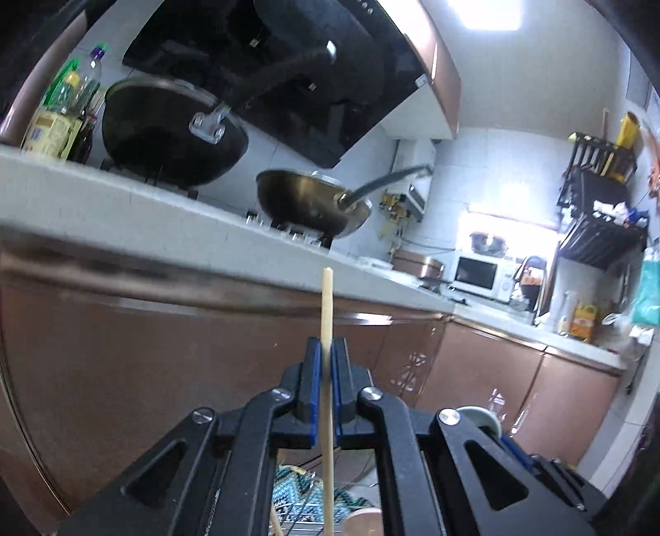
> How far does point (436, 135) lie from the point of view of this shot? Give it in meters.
1.115
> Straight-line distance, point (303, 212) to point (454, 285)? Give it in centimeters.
120.8
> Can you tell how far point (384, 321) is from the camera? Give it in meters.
0.451
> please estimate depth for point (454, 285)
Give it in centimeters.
141.6
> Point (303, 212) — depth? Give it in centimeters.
57.2
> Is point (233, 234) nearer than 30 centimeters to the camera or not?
Yes
